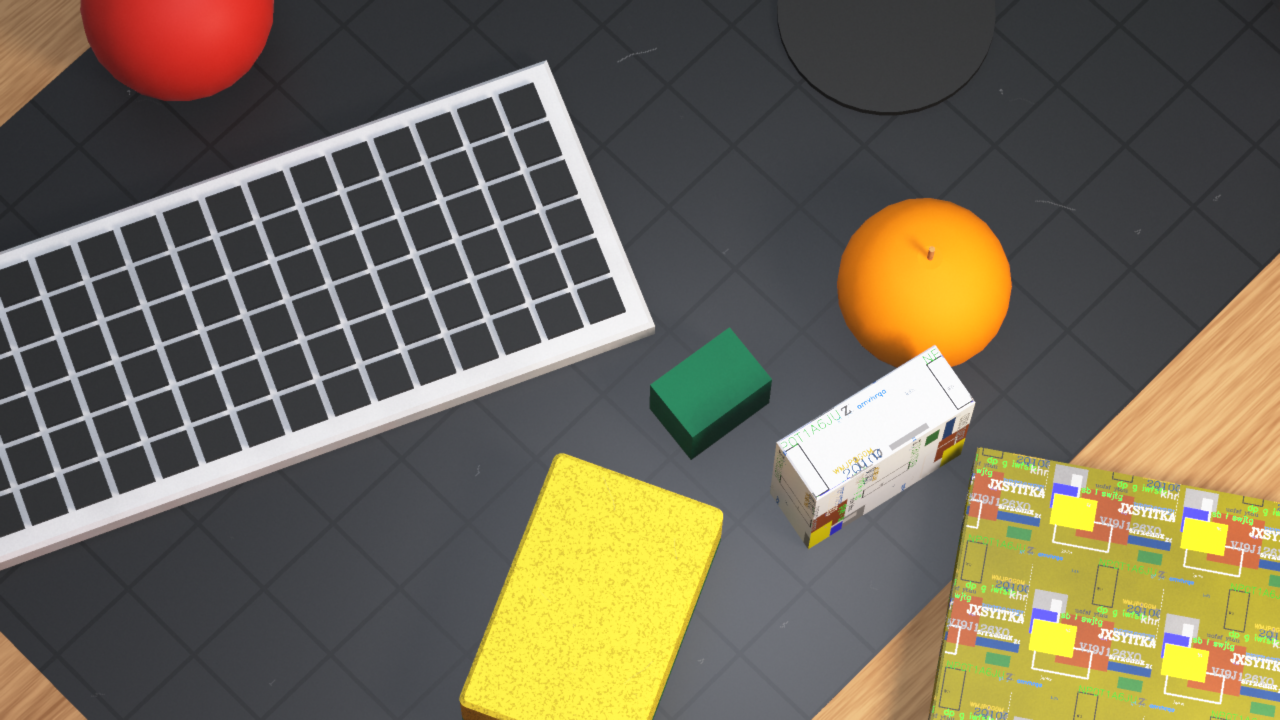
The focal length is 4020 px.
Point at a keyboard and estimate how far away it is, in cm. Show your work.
Position in the image: (300, 308)
Endpoints: (228, 172), (328, 451)
Size in pixels = √((328 − 228)² + (451 − 172)²) = 296 px
Real size ≈ 13.1 cm
Depth = focal length × real size ÷ size in pixels = 4020 × 13.1 ÷ 296 = 177.9 cm
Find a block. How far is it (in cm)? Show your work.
Position in the image: (710, 393)
Endpoints: (665, 426), (755, 360)
Size in pixels = √((755 − 665)² + (426 − 360)²) = 112 px
Real size ≈ 4.7 cm
Depth = focal length × real size ÷ size in pixels = 4020 × 4.7 ÷ 112 = 168.7 cm
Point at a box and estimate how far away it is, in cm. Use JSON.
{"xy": [871, 446], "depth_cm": 161.7}
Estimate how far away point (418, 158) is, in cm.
171.5
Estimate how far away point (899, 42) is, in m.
1.748
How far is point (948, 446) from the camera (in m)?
1.665
